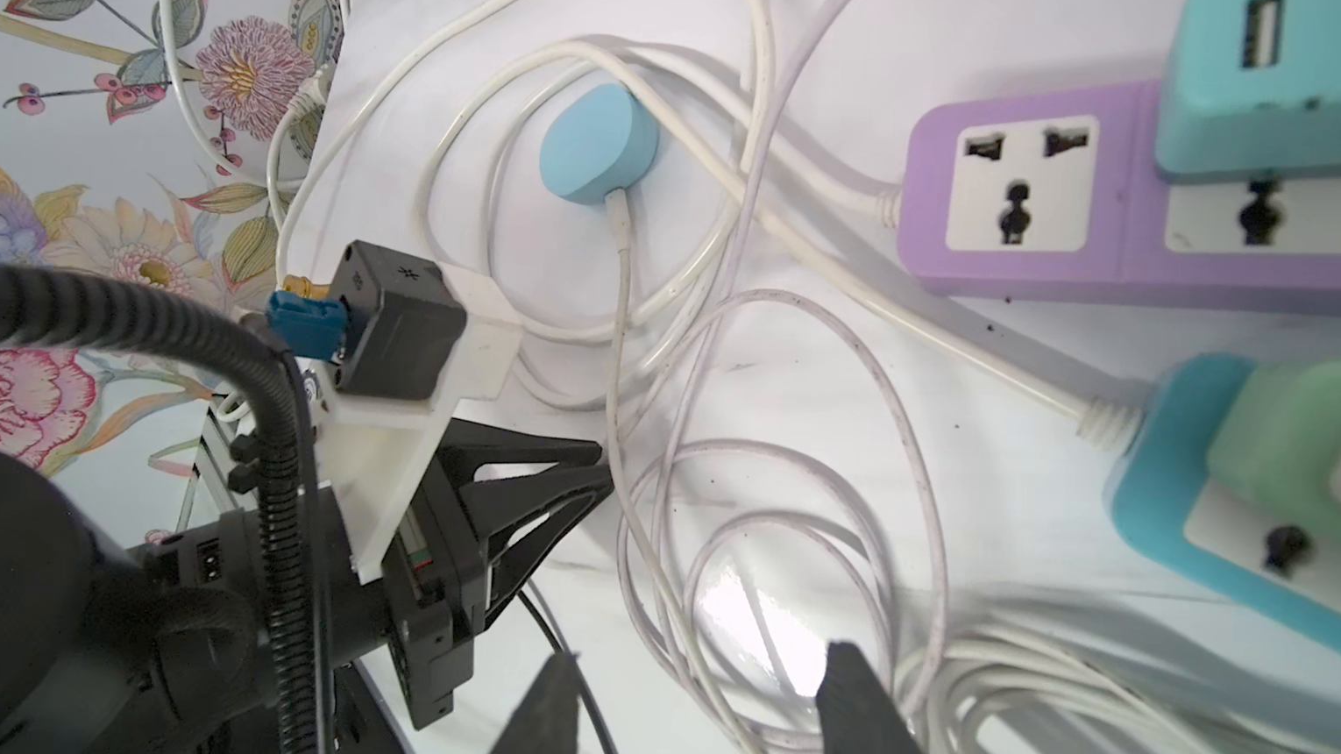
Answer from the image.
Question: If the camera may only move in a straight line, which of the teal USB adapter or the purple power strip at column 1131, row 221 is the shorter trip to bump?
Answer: the teal USB adapter

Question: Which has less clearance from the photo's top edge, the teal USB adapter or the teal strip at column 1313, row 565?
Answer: the teal USB adapter

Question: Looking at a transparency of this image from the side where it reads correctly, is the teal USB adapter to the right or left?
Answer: right

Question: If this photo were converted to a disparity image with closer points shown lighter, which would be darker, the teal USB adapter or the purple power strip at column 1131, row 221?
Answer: the purple power strip

